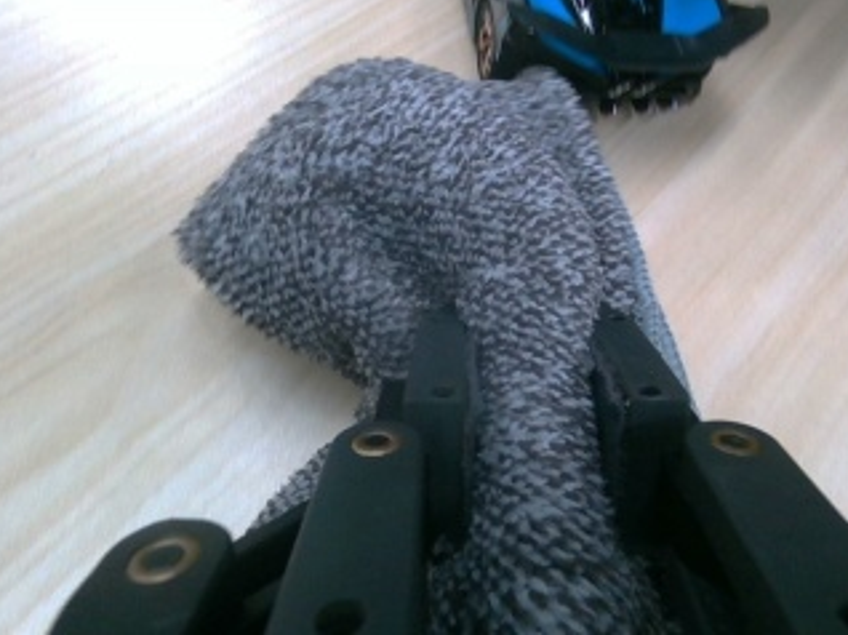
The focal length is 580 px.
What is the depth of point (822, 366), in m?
0.143
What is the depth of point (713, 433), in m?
0.068
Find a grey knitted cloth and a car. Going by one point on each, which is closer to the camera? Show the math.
Grey knitted cloth: at (417, 196), depth ≈ 8.8 cm
Car: at (638, 46), depth ≈ 13.7 cm
Comparison: 8.8 < 13.7
Closer to the camera: grey knitted cloth
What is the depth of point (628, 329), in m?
0.086
